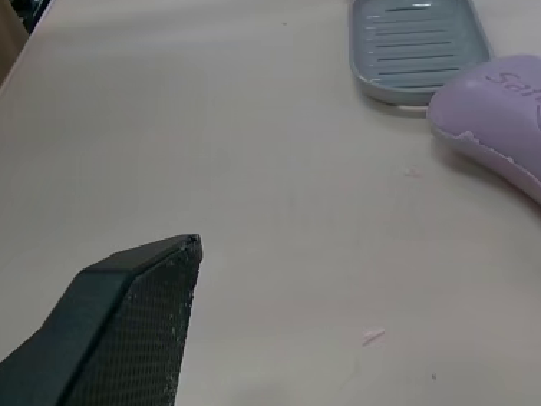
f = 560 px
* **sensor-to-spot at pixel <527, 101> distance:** 154mm.
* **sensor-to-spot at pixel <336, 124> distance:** 204mm.
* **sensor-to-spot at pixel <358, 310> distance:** 137mm.
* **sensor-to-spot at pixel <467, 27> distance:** 235mm.
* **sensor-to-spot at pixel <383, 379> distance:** 121mm.
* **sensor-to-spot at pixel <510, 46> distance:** 218mm.
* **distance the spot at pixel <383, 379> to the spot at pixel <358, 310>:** 21mm.
